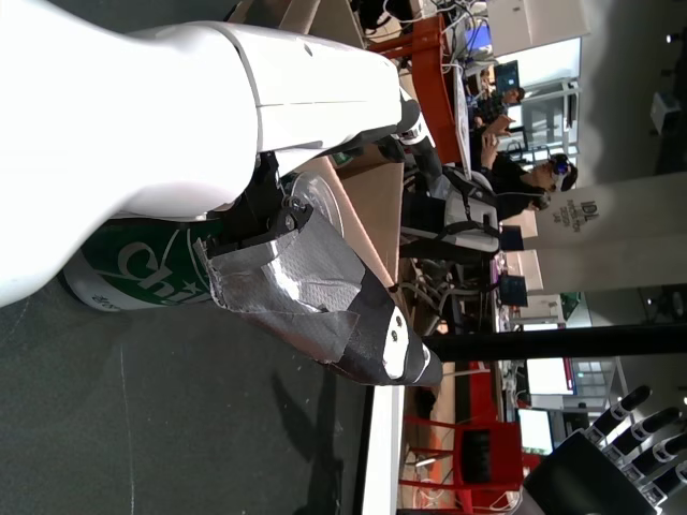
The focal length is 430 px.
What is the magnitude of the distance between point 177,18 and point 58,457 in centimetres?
31.4

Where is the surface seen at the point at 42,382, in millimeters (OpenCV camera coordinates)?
(-143, 57, 194)

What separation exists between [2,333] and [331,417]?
0.338 metres

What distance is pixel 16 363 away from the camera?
7.30 inches

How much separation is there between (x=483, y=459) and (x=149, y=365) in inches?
99.40

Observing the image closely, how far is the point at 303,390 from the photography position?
1.359 feet

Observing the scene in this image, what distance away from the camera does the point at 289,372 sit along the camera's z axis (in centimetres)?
39.5

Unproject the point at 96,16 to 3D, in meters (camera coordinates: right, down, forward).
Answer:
(-0.157, -0.147, 0.257)

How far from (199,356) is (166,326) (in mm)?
36

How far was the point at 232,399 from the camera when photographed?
1.036 ft

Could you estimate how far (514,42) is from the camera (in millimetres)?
1669

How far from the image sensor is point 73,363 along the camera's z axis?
8.20 inches

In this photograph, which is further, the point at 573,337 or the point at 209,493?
the point at 573,337

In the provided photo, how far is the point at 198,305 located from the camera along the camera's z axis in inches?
11.67

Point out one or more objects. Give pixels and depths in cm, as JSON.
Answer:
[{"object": "green can", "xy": [140, 263], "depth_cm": 18.5}]

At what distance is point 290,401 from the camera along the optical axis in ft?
1.276

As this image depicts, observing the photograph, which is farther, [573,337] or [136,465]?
[573,337]
